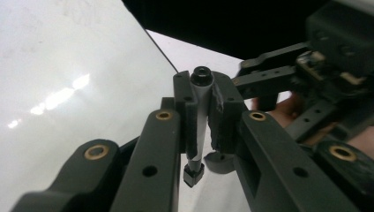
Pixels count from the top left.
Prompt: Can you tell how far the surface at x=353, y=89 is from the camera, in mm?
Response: It's about 121 millimetres away.

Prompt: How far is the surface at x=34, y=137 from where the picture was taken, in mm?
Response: 157 millimetres.

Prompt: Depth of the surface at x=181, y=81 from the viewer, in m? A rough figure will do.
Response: Close to 0.10 metres.

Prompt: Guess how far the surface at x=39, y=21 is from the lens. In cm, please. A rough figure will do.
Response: About 19 centimetres.

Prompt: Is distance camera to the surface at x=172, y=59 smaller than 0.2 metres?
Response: nope

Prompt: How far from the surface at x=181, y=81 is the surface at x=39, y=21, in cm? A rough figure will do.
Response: Around 18 centimetres, point to point.

